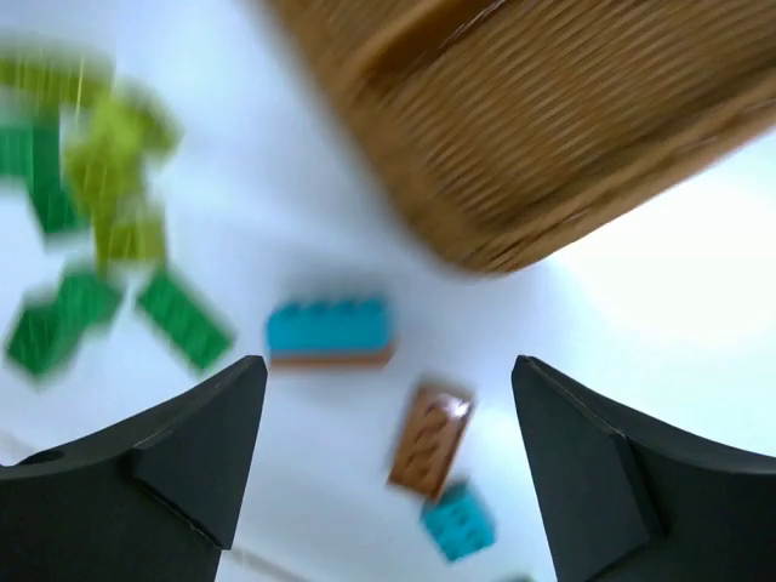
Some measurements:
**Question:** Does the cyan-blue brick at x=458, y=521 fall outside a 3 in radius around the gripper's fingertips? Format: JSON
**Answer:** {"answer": true}

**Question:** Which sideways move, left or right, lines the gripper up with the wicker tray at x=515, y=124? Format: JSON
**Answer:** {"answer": "right"}

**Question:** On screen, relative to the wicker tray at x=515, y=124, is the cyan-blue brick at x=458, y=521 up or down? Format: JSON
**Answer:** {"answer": "down"}

